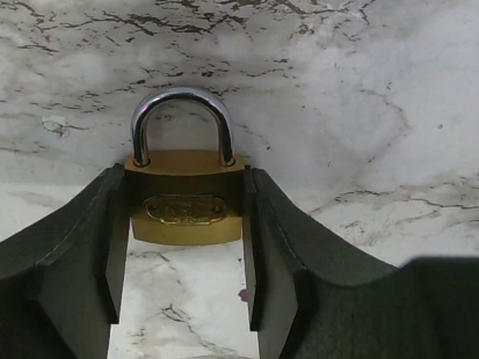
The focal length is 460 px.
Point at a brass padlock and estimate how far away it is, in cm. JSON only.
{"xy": [186, 193], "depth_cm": 14.2}
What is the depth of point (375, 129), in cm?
14.4
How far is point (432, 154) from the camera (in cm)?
15.0
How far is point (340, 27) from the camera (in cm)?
12.5
